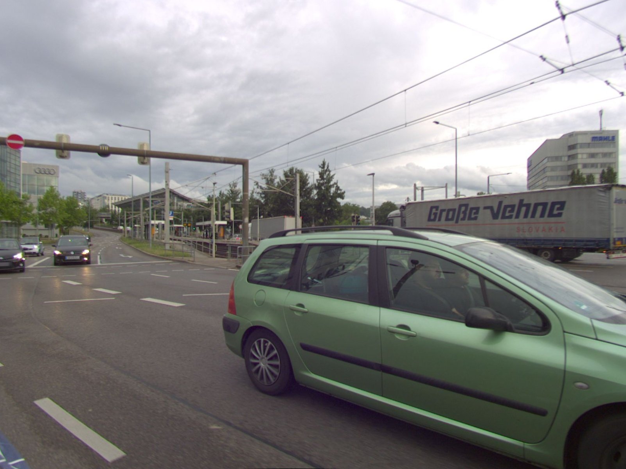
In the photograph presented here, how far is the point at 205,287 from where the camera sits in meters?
11.2

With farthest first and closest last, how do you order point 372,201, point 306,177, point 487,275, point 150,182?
point 306,177 → point 150,182 → point 372,201 → point 487,275

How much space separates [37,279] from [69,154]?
5797 mm

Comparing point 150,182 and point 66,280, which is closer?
point 66,280

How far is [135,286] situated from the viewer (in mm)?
11681

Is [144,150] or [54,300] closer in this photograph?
[54,300]

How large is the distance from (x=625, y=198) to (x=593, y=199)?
4.21ft

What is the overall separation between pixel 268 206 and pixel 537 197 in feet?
164

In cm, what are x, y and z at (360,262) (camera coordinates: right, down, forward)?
(41, 23, 339)

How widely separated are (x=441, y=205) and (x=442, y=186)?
90.9 ft

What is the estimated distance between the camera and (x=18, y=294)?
10.0 m

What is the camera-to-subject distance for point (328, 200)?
57180 mm

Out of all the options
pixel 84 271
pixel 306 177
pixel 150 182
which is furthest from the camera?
pixel 306 177

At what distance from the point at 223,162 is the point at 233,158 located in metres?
0.54

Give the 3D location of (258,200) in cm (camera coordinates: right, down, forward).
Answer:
(-1118, -670, 7844)

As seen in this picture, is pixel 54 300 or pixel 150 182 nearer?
pixel 54 300

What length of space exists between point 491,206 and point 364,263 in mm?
24288

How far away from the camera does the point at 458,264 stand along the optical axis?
379cm

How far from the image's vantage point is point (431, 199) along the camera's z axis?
95.4 ft

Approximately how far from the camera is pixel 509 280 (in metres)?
3.61

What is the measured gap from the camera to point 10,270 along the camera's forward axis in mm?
16991

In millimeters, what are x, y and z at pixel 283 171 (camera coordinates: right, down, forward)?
(-5274, -10663, 67753)

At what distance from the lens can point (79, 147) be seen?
52.8ft
